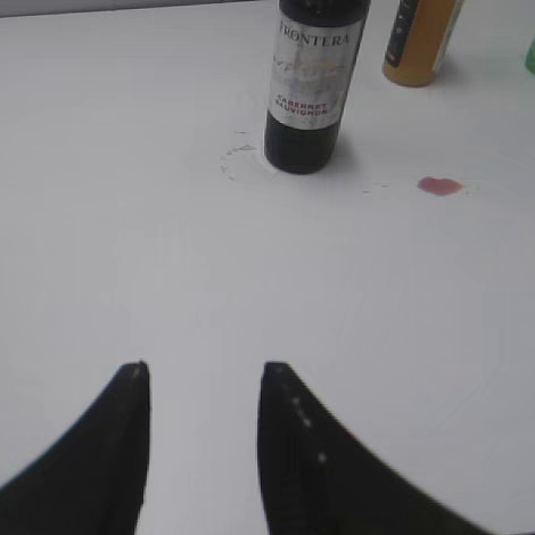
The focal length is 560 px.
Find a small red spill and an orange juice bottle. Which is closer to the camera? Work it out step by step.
Small red spill: at (441, 186), depth ≈ 44.7 cm
Orange juice bottle: at (420, 43), depth ≈ 49.8 cm
Compare the depths: 44.7 < 49.8
Closer: small red spill
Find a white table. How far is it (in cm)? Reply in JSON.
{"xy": [31, 228], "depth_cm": 42.5}
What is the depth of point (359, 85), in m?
0.533
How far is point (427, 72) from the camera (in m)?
0.518
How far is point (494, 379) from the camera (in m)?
0.342
